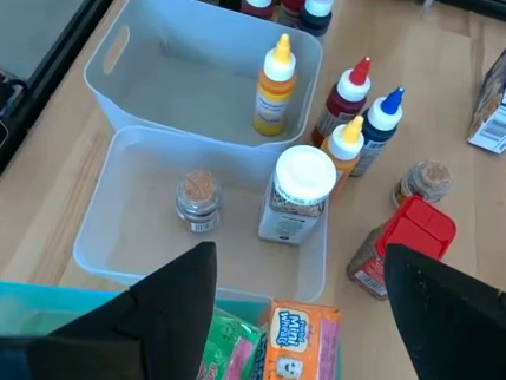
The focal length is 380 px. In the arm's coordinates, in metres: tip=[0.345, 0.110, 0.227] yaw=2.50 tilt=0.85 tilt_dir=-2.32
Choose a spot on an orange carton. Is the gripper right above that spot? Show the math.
Orange carton: pixel (302, 325)
Where the gripper would land: (261, 324)
Error right in the picture ≈ 0.022 m
Error up in the picture ≈ -0.001 m
Picture right, in the arm's axes = (cos(yaw), sin(yaw)) = (cos(2.50), sin(2.50)) = (-0.801, 0.598)
Picture up, in the arm's axes = (-sin(yaw), cos(yaw)) = (-0.598, -0.801)
Move = error right * picture right + error up * picture up = 0.022 * (-0.801, 0.598) + (-0.001) * (-0.598, -0.801) = (-0.017, 0.014) m
Target = tip + move = (0.345, 0.110) + (-0.017, 0.014) = (0.328, 0.124) m
Distance to move = sqrt((-0.017)^2 + 0.014^2) = 0.022 m
Lined up (within 0.02 m)? 0.022 >= 0.02, so no
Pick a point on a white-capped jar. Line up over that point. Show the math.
White-capped jar: pixel (302, 183)
Where the gripper would land: (261, 324)
Error right in the picture ≈ 0.029 m
Error up in the picture ≈ 0.098 m
Picture right, in the arm's axes = (cos(yaw), sin(yaw)) = (cos(2.50), sin(2.50)) = (-0.801, 0.598)
Picture up, in the arm's axes = (-sin(yaw), cos(yaw)) = (-0.598, -0.801)
Move = error right * picture right + error up * picture up = 0.029 * (-0.801, 0.598) + 0.098 * (-0.598, -0.801) = (-0.082, -0.061) m
Target = tip + move = (0.345, 0.110) + (-0.082, -0.061) = (0.263, 0.049) m
Distance to move = sqrt((-0.082)^2 + (-0.061)^2) = 0.102 m
Lined up to begin with (within 0.02 m)? 0.102 >= 0.02, so no
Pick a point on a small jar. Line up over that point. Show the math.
Small jar: pixel (197, 187)
Where the gripper would land: (261, 324)
Error right in the picture ≈ -0.047 m
Error up in the picture ≈ 0.115 m
Picture right, in the arm's axes = (cos(yaw), sin(yaw)) = (cos(2.50), sin(2.50)) = (-0.801, 0.598)
Picture up, in the arm's axes = (-sin(yaw), cos(yaw)) = (-0.598, -0.801)
Move = error right * picture right + error up * picture up = -0.047 * (-0.801, 0.598) + 0.115 * (-0.598, -0.801) = (-0.031, -0.120) m
Target = tip + move = (0.345, 0.110) + (-0.031, -0.120) = (0.314, -0.010) m
Distance to move = sqrt((-0.031)^2 + (-0.120)^2) = 0.124 m
Lined up to begin with (within 0.02 m)? 0.124 >= 0.02, so no
